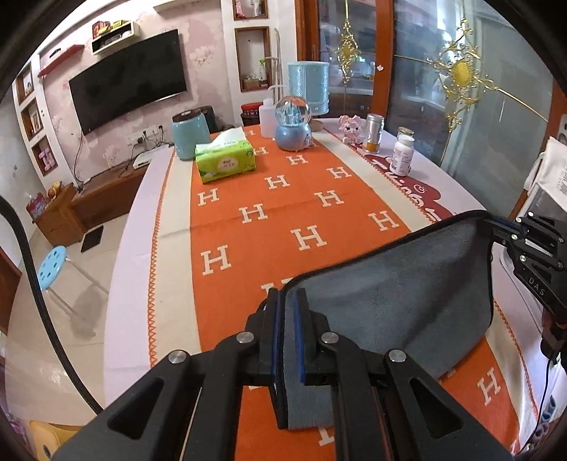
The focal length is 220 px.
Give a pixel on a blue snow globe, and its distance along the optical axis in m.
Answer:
[293,124], 0.524 m

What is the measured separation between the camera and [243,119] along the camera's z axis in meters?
1.53

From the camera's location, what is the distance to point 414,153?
1.930 ft

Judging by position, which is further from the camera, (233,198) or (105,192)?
(105,192)

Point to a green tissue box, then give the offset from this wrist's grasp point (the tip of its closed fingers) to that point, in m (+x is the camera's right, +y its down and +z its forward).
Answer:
(225, 160), offset (-0.126, -0.214, 0.324)

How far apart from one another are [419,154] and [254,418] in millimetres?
801

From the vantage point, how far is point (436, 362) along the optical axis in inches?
6.89

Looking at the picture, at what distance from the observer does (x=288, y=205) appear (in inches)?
15.94

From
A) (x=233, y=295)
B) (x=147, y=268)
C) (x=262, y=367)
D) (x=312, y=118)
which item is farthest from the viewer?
(x=312, y=118)

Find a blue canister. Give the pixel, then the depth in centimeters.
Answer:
[308, 87], 55.2 centimeters

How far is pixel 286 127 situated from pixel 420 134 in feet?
1.61

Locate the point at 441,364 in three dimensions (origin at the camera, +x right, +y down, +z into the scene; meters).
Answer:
(0.185, 0.144, 0.171)

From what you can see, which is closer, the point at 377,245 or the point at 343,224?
the point at 377,245

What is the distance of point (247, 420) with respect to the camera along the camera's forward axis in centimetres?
17.3

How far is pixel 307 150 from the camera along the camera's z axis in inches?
22.33

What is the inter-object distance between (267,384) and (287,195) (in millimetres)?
389

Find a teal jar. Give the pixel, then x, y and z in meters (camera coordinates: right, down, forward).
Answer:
(188,137), at (-0.262, -0.288, 0.520)

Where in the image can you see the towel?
(408, 294)

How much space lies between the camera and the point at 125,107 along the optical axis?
1.26m

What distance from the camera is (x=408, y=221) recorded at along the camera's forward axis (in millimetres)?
367

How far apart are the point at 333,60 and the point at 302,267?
1.26 metres

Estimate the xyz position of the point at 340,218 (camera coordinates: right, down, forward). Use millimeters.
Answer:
(104, -39, 377)
